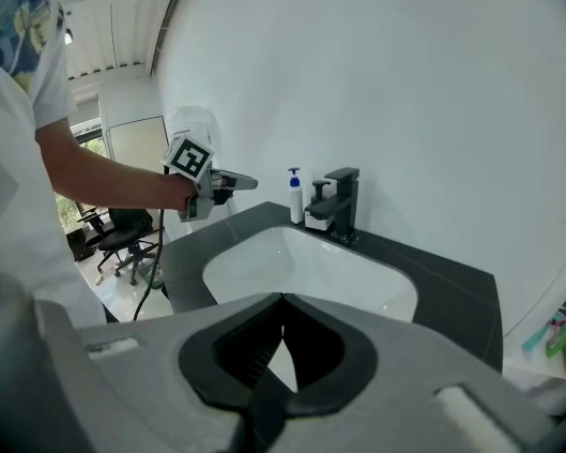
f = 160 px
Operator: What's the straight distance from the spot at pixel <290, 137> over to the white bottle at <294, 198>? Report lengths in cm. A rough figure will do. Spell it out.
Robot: twenty-one centimetres
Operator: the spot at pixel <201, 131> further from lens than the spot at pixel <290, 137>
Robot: yes
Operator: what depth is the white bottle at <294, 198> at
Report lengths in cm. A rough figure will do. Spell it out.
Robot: forty-eight centimetres
